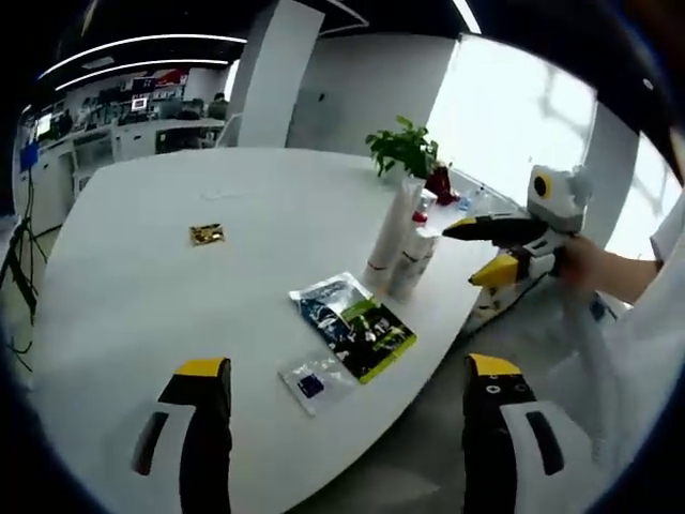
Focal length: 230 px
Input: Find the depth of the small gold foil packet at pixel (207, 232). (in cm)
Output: approx. 36.8cm
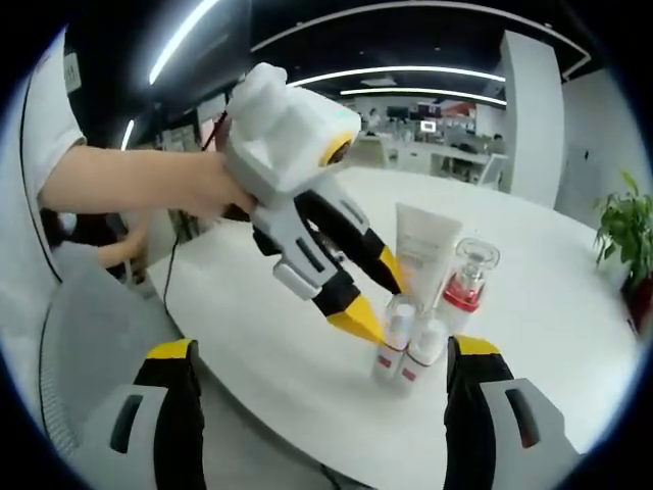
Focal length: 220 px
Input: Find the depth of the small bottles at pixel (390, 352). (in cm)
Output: approx. 17.6cm
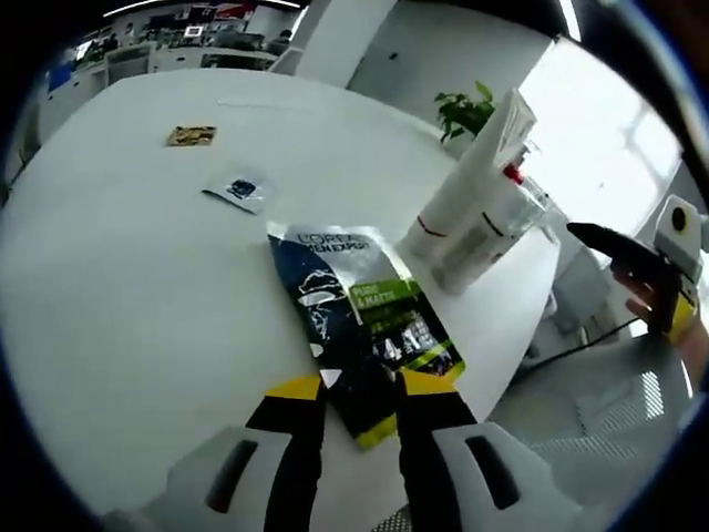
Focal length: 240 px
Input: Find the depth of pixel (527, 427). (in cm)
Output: approx. 12.2cm
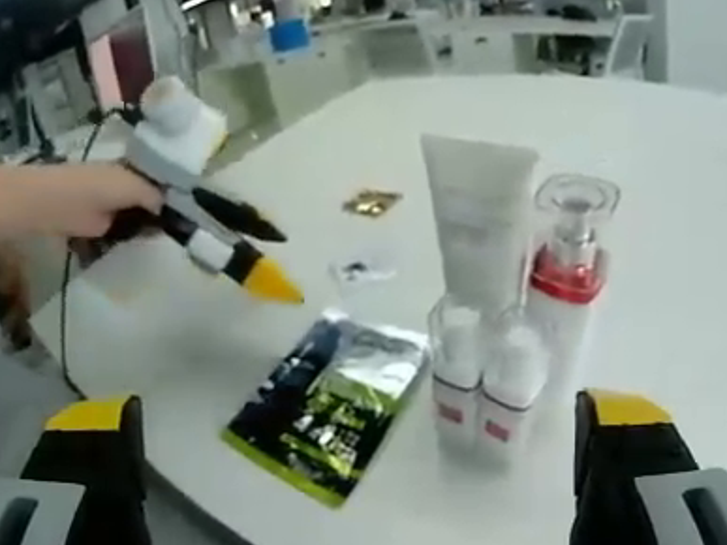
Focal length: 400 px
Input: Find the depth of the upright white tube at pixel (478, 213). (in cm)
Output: approx. 18.7cm
